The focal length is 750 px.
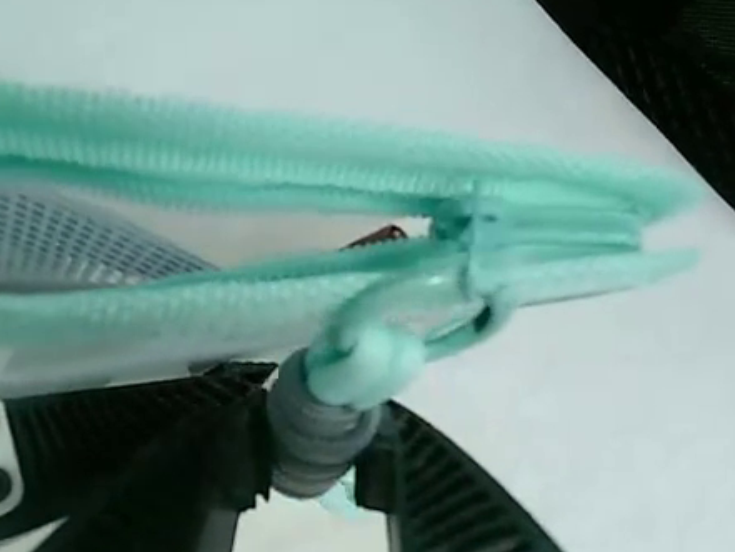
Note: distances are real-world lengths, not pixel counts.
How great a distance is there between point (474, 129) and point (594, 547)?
0.747 feet

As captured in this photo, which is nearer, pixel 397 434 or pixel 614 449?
pixel 397 434

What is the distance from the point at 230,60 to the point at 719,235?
0.960 ft

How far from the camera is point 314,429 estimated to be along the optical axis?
0.379 feet

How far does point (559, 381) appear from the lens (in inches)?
14.20

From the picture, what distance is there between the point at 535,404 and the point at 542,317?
4.8 centimetres

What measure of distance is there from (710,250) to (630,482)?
0.161m

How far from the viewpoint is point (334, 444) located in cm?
11.7

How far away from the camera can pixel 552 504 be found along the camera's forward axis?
0.327 metres

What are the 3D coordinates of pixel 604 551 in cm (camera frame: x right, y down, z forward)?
(10.1, 11.8, 32.4)

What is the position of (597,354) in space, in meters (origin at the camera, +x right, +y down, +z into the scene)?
(0.113, 0.039, 0.375)

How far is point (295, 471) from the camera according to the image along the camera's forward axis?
123 mm

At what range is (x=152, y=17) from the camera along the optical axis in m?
0.396

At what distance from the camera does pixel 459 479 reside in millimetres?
110

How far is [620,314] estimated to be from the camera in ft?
1.290

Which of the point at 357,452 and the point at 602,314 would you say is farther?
the point at 602,314

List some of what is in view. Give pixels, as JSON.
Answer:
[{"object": "zip slider", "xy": [467, 227]}, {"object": "pouch", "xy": [217, 165]}]
